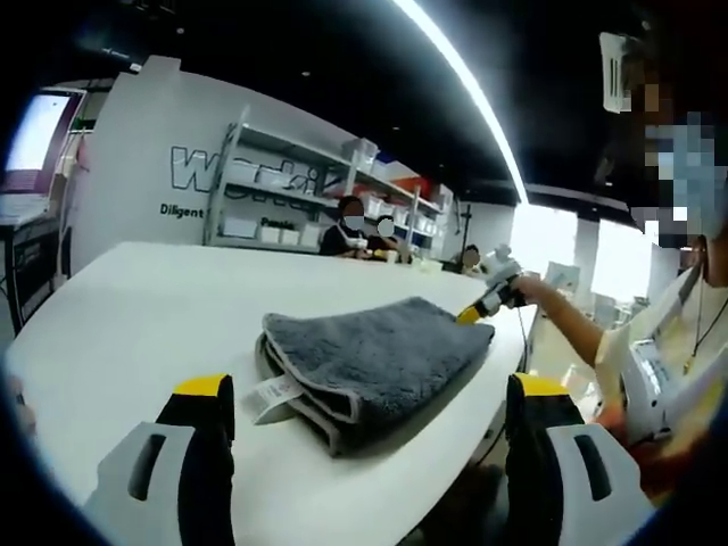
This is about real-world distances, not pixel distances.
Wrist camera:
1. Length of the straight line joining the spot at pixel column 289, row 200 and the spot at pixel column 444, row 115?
~2.47 m.
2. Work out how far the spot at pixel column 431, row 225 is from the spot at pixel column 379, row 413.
~4.67 m.
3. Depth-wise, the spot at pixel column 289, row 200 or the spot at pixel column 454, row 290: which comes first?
The spot at pixel column 454, row 290.
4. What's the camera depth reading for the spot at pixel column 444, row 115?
~2.76 m.
